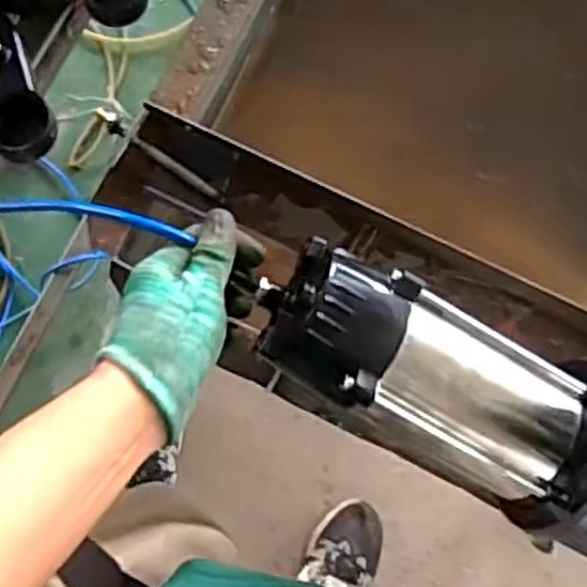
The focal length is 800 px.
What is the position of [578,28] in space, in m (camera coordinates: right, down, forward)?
(0.280, -0.264, 0.790)

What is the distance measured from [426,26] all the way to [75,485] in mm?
637

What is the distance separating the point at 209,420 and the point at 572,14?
886mm

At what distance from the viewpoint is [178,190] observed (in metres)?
0.654

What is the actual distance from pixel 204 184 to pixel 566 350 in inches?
12.34

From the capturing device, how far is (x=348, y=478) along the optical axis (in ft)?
4.650

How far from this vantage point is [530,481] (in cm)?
54.2

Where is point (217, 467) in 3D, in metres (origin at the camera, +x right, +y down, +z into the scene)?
(-0.132, 0.285, 1.402)

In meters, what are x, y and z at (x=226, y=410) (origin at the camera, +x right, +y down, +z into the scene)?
(-0.118, 0.190, 1.396)

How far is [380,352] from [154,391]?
0.462 ft

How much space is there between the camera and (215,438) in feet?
4.597

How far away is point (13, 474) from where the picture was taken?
41.1cm

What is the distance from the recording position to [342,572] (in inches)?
51.97

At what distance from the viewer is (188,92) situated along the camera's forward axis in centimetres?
66.0

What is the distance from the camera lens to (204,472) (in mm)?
1402

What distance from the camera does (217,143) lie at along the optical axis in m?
0.630

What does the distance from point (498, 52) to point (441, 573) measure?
2.959ft
